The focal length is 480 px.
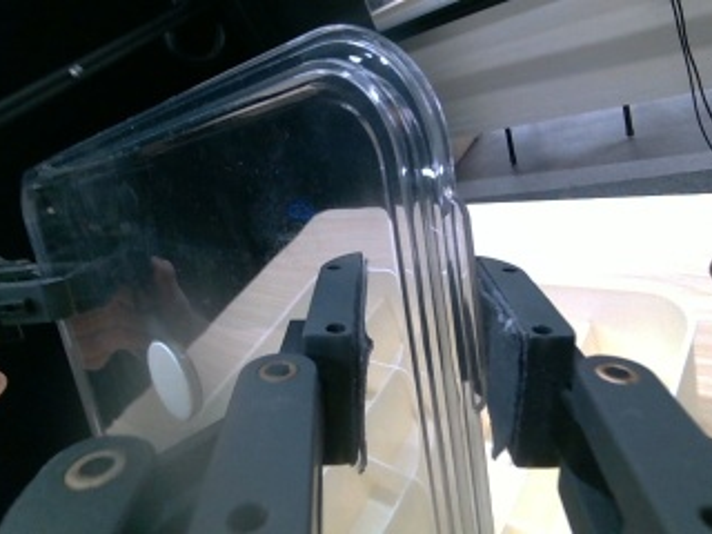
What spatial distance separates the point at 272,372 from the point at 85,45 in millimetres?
1434

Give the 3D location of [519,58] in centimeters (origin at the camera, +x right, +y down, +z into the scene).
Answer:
(49.5, -63.0, 143.9)

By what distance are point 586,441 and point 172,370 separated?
236mm

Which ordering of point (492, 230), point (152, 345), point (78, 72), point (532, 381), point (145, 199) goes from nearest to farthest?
point (532, 381)
point (145, 199)
point (152, 345)
point (492, 230)
point (78, 72)

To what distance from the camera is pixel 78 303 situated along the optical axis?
28.9cm

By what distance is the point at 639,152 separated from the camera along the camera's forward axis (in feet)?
4.971

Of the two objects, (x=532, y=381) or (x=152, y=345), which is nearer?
(x=532, y=381)

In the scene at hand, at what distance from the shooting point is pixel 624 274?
35.8cm

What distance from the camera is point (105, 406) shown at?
30.2 cm

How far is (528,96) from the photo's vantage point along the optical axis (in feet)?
4.943

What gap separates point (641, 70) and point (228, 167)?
1464mm

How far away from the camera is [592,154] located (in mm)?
1640

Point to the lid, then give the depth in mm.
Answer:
[239,201], 199 mm

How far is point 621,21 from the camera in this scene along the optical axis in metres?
1.228

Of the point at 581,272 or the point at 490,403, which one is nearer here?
the point at 490,403

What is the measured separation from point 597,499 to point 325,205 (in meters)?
0.127

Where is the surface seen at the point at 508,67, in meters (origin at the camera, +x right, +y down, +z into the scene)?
(0.472, -0.617, 1.475)

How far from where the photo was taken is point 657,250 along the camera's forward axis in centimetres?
35.8
